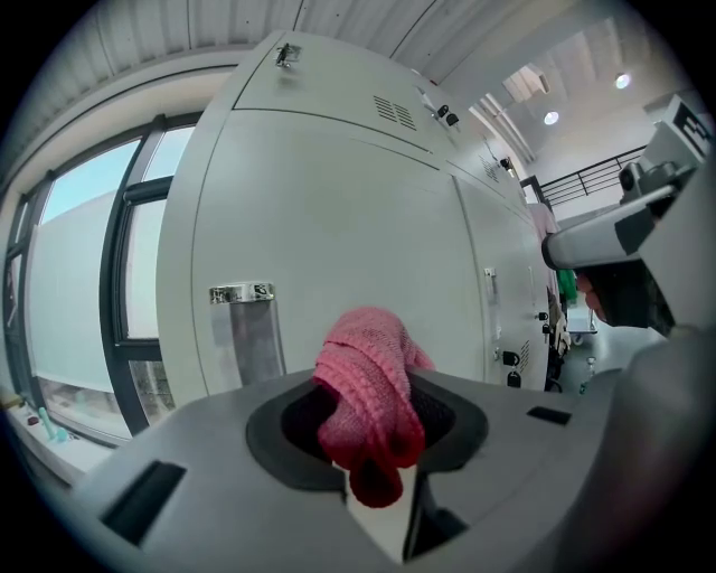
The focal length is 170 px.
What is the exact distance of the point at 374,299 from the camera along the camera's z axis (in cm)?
13.4

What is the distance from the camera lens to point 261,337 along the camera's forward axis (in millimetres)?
97

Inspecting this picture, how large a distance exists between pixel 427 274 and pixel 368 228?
0.245 feet

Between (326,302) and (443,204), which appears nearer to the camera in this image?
(326,302)

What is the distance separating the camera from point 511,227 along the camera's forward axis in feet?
0.989

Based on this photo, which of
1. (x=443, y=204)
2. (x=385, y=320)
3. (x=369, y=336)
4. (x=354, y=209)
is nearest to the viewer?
(x=369, y=336)

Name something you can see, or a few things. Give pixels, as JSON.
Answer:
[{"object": "bunched pink knitted cloth", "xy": [369, 386]}]

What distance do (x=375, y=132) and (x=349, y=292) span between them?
19.5cm

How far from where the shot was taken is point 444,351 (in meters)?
0.161

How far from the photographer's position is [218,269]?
0.091 meters

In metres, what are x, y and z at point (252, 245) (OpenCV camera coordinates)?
(-0.073, -0.026, 0.101)

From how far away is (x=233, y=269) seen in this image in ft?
0.311

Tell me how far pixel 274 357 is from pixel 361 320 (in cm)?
6.3

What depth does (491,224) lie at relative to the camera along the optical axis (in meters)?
0.247

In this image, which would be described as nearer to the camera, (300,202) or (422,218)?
(300,202)

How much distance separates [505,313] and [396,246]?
0.239 meters

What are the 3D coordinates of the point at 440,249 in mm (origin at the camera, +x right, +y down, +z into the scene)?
(89, -40, 175)

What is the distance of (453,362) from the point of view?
0.166 meters
